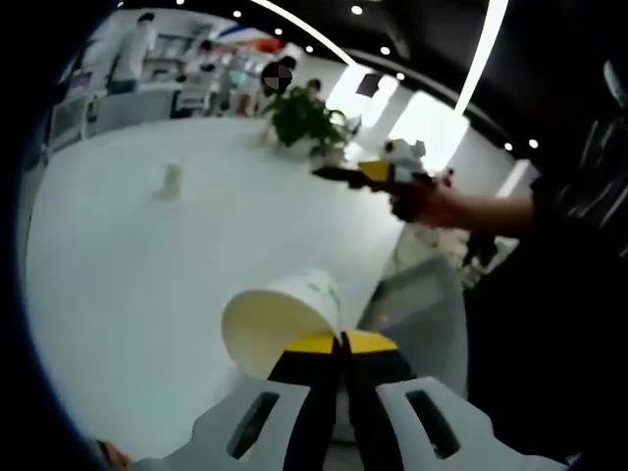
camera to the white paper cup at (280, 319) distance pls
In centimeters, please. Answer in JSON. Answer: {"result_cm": 10.2}
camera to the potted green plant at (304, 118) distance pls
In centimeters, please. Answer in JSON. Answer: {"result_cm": 68.8}
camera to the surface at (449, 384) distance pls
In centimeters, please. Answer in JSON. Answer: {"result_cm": 17.7}
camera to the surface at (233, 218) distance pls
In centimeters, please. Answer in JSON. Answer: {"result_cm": 41.2}
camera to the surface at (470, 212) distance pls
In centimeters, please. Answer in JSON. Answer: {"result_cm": 32.5}
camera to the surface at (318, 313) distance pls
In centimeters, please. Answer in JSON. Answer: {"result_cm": 10.1}
